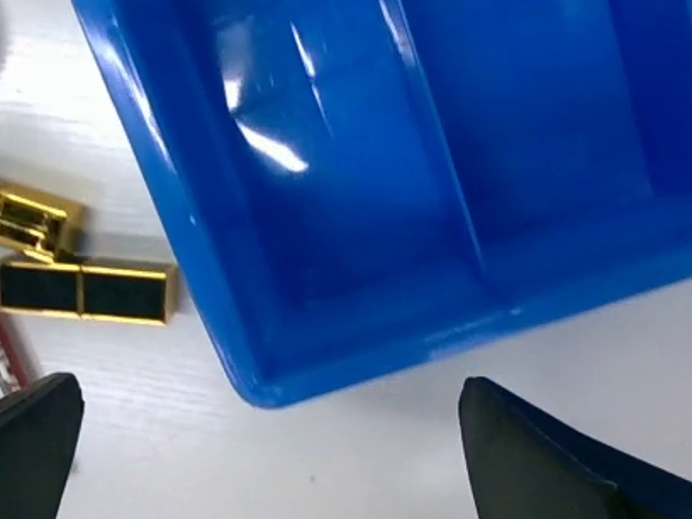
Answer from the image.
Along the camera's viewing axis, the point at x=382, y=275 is 0.286 metres out.
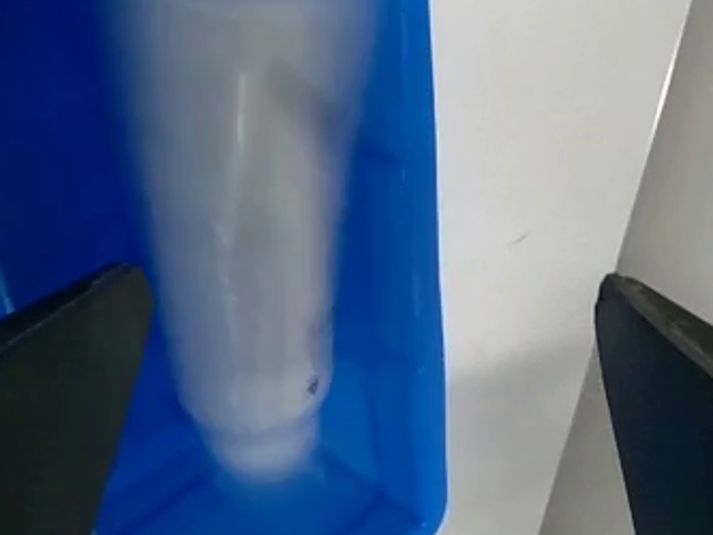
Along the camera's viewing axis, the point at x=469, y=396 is 0.420 metres out.
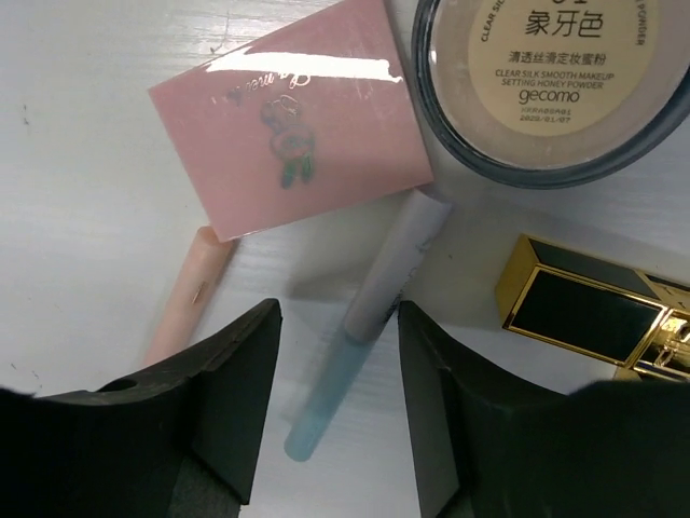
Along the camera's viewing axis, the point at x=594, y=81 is 0.089 metres out.
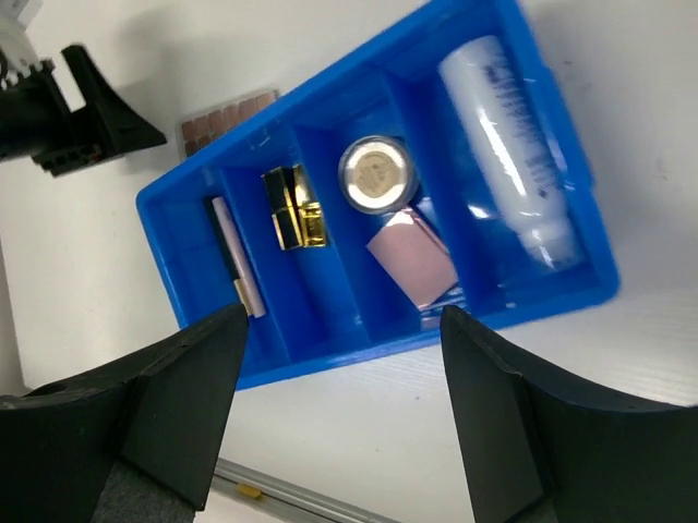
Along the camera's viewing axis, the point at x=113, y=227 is 0.542 metres out.
